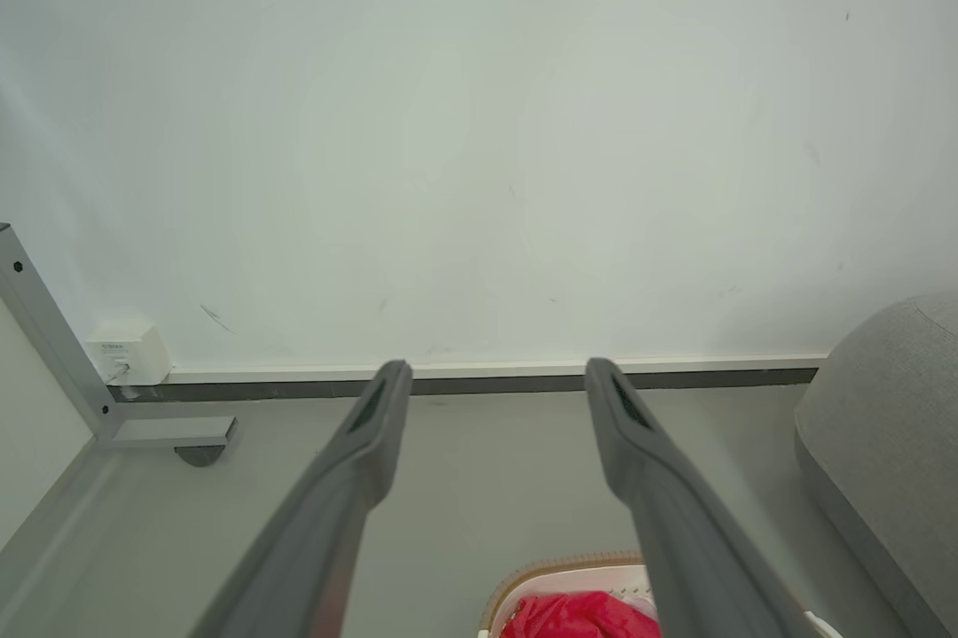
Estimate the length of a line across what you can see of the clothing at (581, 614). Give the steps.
True size: about 12.7 cm
Endpoints: (514, 614), (643, 614)
Size in pixels = 643 - 514 = 129 px
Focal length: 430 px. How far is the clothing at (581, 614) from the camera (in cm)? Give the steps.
Depth = focal length * true size / size in pixels = 430 * 12.7 / 129 = 42.3 cm
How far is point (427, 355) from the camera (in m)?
0.77
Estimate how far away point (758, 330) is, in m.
0.78
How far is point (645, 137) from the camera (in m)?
0.58
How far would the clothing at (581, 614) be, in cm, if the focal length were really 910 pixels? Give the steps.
Depth = focal length * true size / size in pixels = 910 * 12.7 / 129 = 89.6 cm
